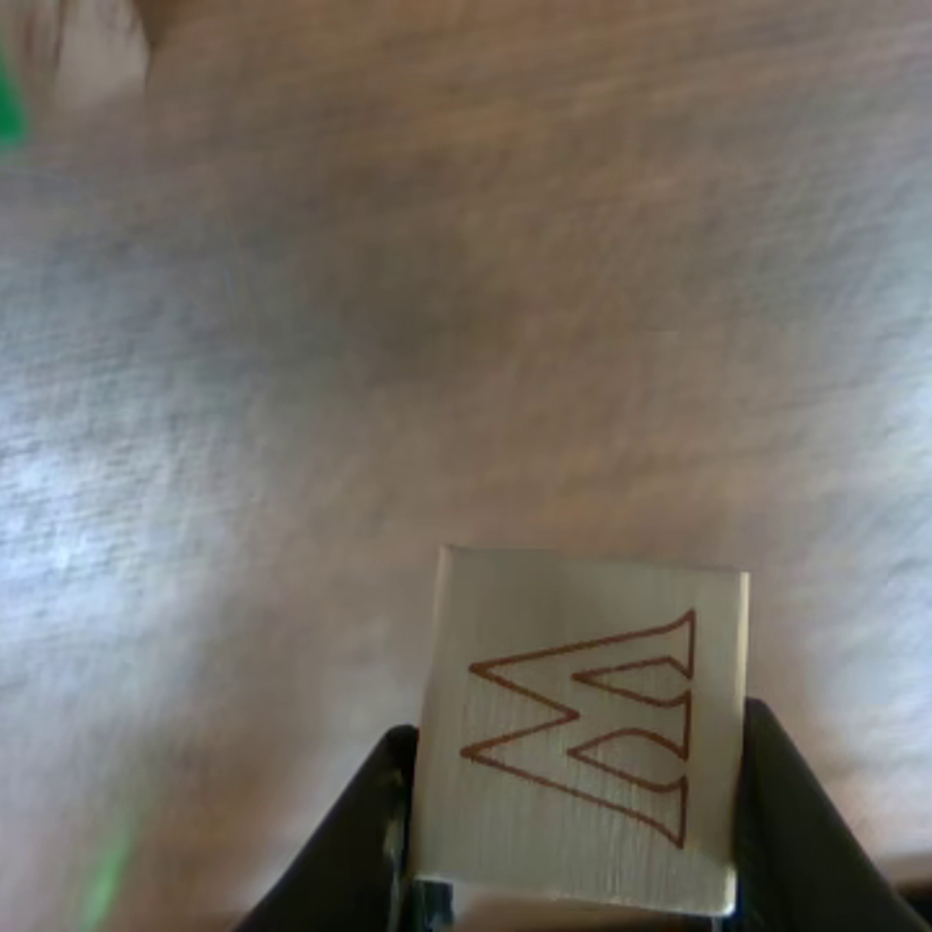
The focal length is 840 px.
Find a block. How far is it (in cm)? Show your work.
Position in the image: (576, 777)
Edges: (424, 715), (738, 744)
Size in the image = sqrt((738 - 424)^2 + (744 - 715)^2) = 315 px
Real size: about 3.1 cm
Distance from the camera = focal length * real size / size in the image = 840 * 3.1 / 315 = 8.3 cm
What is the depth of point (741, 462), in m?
0.138
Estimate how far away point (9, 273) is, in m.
0.114
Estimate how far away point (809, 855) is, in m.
0.063
